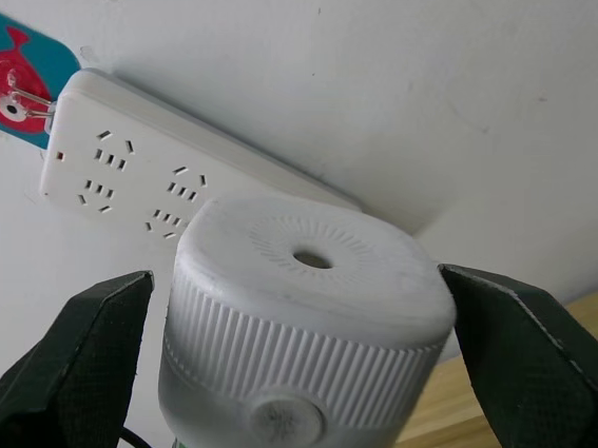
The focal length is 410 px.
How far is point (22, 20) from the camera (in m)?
0.200
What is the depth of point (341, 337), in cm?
6.8
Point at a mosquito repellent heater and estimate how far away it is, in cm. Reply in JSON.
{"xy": [305, 326], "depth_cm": 6.7}
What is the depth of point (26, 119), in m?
0.235
